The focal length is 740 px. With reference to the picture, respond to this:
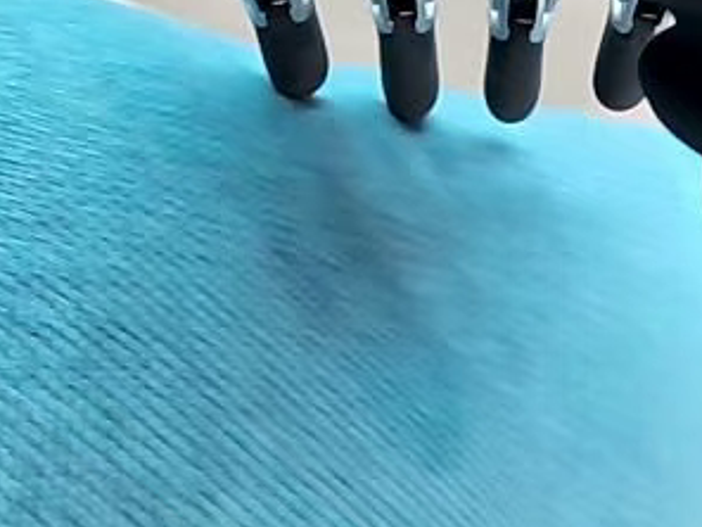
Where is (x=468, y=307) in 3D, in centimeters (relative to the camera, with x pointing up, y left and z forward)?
(-0.8, -2.2, 13.7)

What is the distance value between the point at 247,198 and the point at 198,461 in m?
0.043

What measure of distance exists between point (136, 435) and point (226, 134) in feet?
0.173

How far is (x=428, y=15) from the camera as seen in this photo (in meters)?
0.146

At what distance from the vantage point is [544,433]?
0.438 ft

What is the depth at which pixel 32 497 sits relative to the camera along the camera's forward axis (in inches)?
3.88

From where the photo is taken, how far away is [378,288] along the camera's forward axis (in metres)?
0.129

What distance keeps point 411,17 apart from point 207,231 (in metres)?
0.061

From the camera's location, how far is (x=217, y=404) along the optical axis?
11.0 centimetres

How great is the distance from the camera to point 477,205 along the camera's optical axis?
0.152 metres

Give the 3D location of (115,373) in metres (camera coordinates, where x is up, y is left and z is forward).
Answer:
(-0.015, 0.031, 0.107)

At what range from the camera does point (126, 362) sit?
10.8 cm

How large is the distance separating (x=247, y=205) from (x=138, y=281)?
2.2 centimetres

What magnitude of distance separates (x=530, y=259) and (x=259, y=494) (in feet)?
0.241

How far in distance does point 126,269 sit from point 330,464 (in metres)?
0.041

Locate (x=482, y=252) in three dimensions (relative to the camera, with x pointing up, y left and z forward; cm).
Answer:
(0.2, -2.6, 14.6)

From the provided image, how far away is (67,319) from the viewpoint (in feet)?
0.351

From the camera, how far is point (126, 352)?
0.355ft
